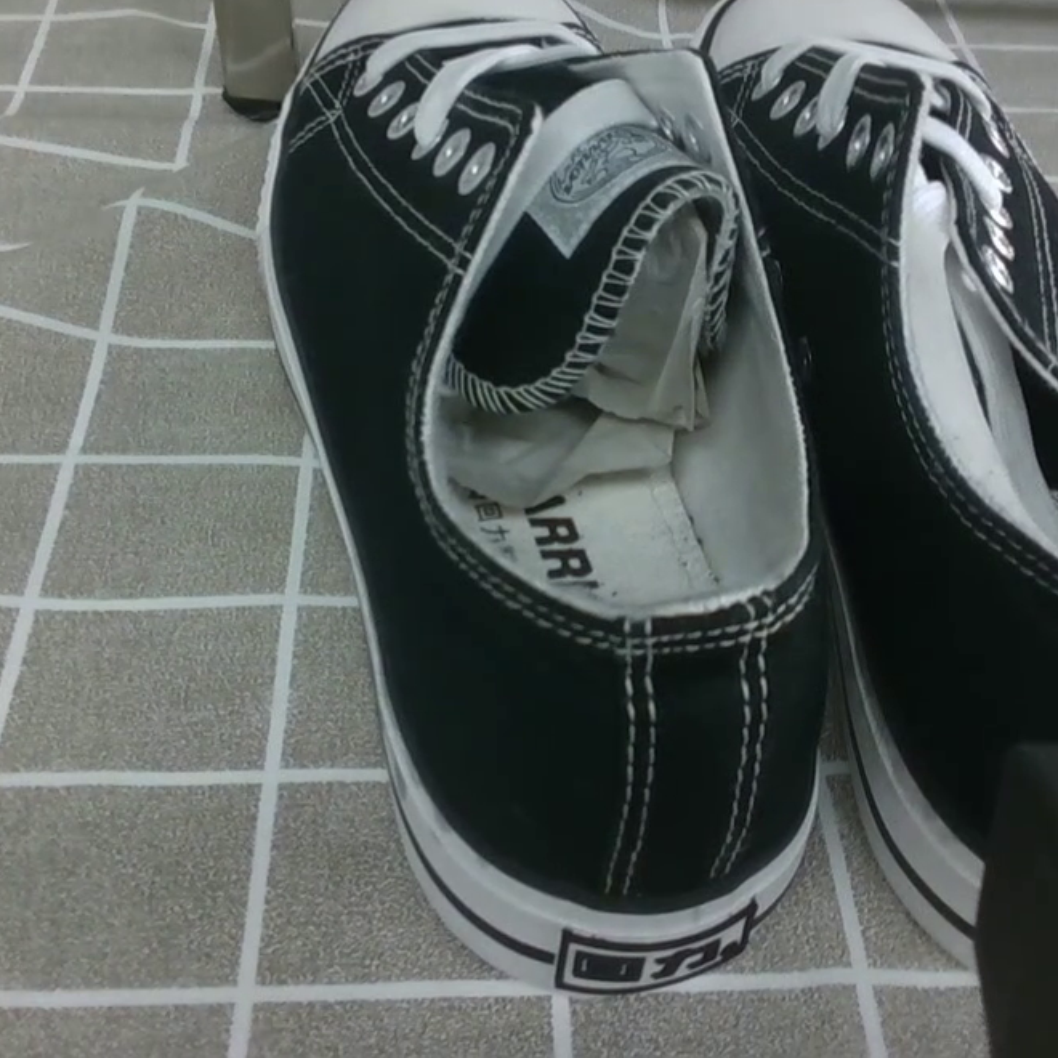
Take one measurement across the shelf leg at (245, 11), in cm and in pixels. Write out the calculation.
Real span ≈ 2.0 cm
Opposite edges: (214, 15), (292, 7)
Span in the image = √((292 − 214)² + (15 − 7)²) = 78 px
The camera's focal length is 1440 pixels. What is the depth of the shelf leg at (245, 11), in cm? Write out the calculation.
Distance = focal length × real span / span in the image = 1440 × 2.0 / 78 = 36.9 cm
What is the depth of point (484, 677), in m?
0.194
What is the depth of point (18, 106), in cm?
39.7
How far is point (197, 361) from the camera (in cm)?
32.4
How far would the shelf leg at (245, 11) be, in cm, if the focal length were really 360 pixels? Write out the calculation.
Distance = focal length × real span / span in the image = 360 × 2.0 / 78 = 9.2 cm
